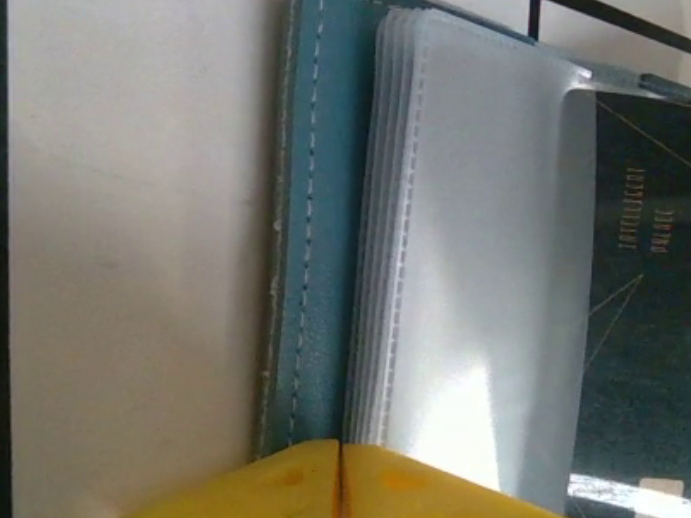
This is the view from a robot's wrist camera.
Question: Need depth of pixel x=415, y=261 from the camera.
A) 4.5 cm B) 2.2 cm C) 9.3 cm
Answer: C

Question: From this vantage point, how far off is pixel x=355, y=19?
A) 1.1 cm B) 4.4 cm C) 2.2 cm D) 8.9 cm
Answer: D

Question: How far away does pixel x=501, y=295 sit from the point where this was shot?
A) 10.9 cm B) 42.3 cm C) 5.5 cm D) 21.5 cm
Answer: A

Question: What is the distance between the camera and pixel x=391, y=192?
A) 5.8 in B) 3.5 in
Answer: B

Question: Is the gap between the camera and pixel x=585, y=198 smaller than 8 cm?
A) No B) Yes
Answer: A

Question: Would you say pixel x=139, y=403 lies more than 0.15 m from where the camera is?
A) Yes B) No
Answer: B

